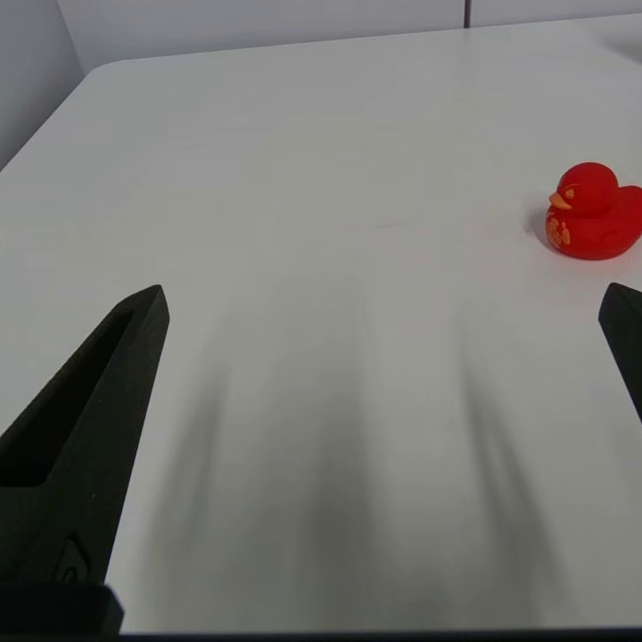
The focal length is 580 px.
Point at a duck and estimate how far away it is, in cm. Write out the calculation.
Pixel: (599, 215)
Edges: (554, 191), (635, 241)
Size in the image = √((635 - 554)² + (241 - 191)²) = 95 px
Actual size ≈ 4.5 cm
Depth = focal length × actual size / size in the image = 580 × 4.5 / 95 = 27.5 cm
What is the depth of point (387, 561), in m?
0.18
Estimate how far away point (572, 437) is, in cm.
21.0
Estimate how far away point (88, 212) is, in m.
0.36
